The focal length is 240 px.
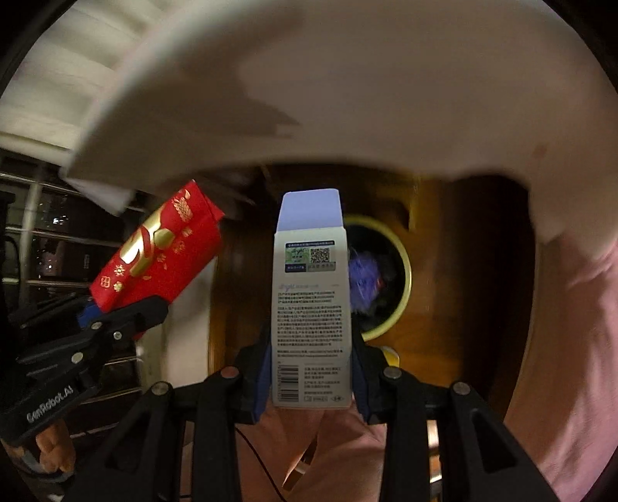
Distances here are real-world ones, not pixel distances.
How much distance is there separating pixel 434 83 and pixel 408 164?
3.21 inches

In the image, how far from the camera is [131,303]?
11.1 cm

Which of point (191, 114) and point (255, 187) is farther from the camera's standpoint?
point (255, 187)

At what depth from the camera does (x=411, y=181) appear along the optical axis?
470 millimetres

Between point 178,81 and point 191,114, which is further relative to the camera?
point 191,114

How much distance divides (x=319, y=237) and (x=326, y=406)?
77mm

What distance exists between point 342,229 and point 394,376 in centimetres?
7.0

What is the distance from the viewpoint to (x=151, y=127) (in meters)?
0.121

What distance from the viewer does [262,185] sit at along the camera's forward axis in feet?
2.603

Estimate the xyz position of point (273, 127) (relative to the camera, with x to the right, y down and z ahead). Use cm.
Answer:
(-2.3, -8.5, 12.6)

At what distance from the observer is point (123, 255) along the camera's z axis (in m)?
0.103

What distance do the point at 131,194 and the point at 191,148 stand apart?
0.287 m

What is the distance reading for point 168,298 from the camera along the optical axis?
0.134 metres

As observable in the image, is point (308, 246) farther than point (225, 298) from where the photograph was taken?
No

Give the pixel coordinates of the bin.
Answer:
[402,278]

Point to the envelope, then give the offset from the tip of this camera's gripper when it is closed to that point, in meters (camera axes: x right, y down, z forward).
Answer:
(158, 255), offset (-0.089, -0.042, -0.011)

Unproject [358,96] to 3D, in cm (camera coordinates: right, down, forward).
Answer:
(2.3, -7.9, 8.9)

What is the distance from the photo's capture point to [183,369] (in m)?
0.654

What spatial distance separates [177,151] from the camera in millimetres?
164
